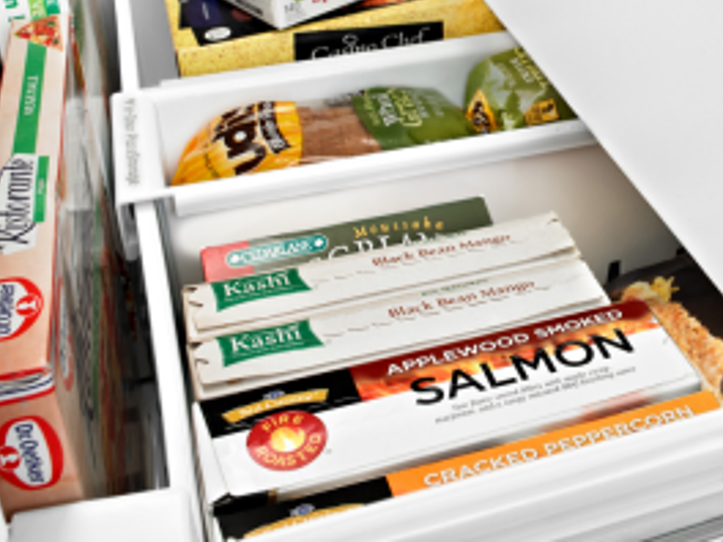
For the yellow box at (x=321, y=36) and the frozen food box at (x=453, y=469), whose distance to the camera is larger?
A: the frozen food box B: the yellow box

B

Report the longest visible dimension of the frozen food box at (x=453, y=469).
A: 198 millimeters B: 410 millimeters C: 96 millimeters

A

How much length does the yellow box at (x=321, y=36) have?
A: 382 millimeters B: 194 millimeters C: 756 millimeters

B

